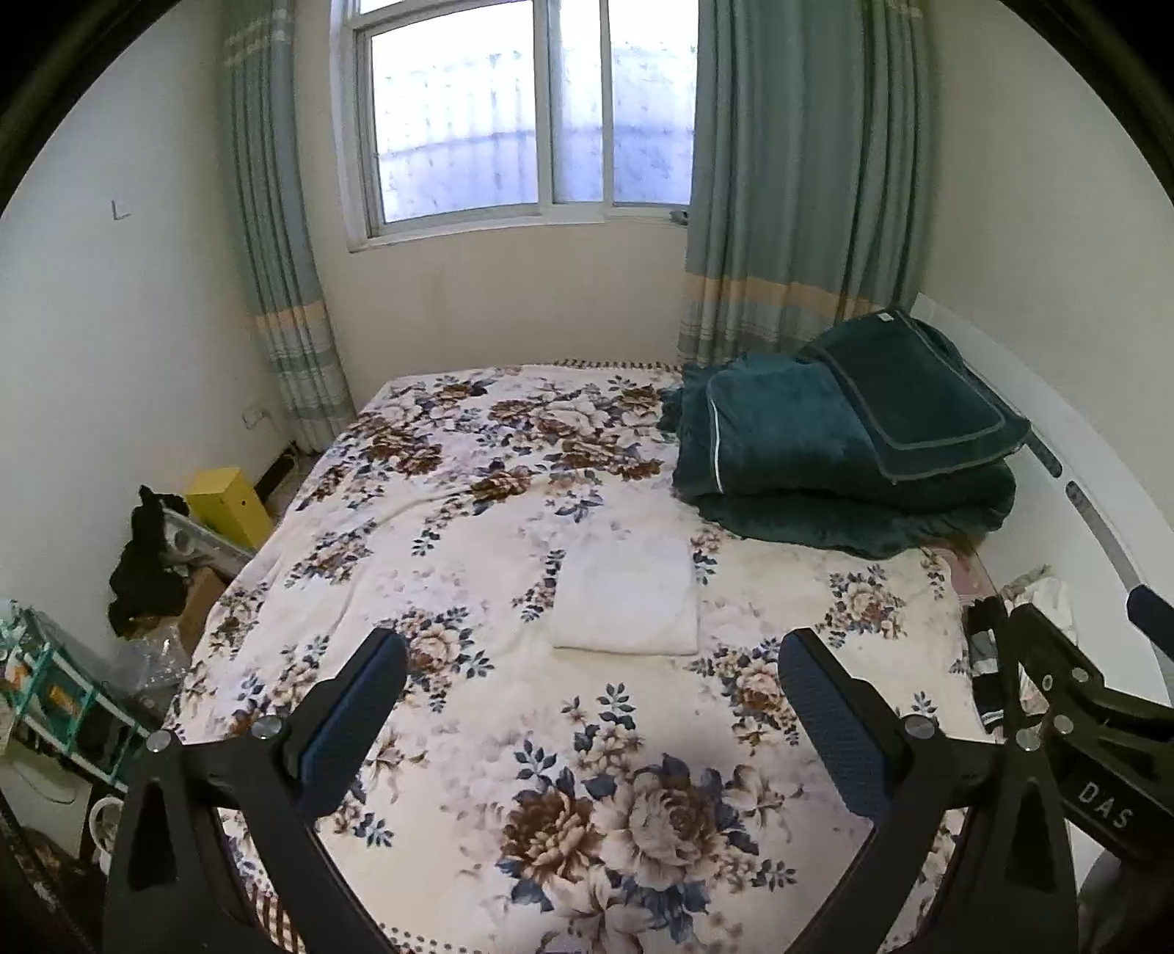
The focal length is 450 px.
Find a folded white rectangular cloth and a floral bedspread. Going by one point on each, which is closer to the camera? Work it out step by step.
Folded white rectangular cloth: at (626, 604), depth ≈ 72.9 cm
Floral bedspread: at (470, 529), depth ≈ 93.9 cm
Compare the depths: 72.9 < 93.9
Closer: folded white rectangular cloth
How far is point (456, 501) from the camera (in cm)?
100.3
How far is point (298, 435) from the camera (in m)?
1.888
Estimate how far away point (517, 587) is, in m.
0.828
